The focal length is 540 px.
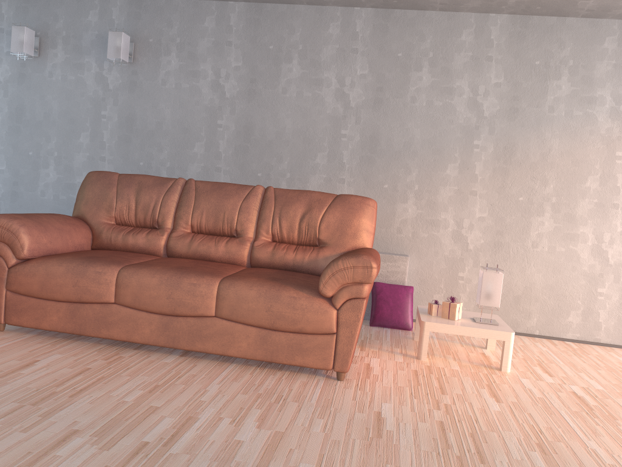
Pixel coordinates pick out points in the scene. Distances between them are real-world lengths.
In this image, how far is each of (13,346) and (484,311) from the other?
3288 mm

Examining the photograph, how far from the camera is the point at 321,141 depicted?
4416 mm

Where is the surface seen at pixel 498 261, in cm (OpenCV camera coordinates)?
(149, 22, 426)

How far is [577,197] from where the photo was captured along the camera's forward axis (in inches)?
163

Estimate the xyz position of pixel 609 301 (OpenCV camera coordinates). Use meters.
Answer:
(2.30, 0.52, 4.15)

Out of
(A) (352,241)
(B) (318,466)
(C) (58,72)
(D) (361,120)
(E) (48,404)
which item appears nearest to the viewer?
(B) (318,466)

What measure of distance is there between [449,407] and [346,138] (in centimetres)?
248

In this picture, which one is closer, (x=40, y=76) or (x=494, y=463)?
(x=494, y=463)

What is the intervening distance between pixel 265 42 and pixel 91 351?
2.84 meters

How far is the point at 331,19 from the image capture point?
4360 millimetres

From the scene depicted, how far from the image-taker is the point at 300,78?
14.5 feet

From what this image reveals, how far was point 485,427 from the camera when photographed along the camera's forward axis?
2325mm

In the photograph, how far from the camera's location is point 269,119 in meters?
4.47

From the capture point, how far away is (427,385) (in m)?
2.80

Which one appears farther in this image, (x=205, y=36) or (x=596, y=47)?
(x=205, y=36)

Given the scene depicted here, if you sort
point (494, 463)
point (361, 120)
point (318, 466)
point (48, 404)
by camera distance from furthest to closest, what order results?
point (361, 120) → point (48, 404) → point (494, 463) → point (318, 466)

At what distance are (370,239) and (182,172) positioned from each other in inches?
77.8

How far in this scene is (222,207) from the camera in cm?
350

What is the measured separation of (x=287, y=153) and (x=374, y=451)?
2906mm

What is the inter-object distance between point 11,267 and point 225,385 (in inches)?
55.9

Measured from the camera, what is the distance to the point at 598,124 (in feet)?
13.5

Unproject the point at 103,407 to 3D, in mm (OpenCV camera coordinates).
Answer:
(-827, 691, 2147)

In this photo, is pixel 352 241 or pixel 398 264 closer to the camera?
pixel 352 241
